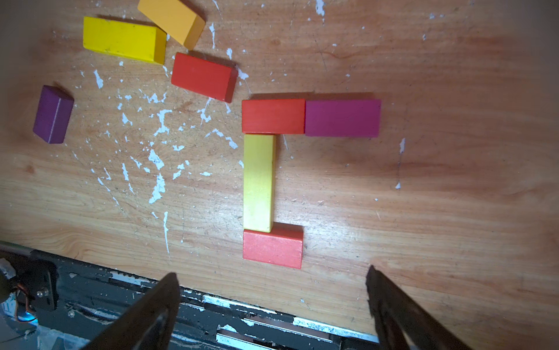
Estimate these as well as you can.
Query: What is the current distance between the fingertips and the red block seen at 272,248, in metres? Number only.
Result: 0.101
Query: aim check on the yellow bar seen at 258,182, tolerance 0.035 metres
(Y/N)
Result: Y
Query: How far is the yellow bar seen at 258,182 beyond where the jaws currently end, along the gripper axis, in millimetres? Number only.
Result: 102
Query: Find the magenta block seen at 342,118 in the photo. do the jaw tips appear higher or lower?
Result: lower
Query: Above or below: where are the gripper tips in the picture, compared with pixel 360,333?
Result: above
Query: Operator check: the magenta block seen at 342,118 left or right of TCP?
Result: right
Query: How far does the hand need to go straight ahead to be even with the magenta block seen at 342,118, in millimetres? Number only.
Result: 104
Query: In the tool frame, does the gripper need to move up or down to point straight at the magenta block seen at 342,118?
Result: up
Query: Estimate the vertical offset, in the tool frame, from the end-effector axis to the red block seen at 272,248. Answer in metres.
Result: down 0.063
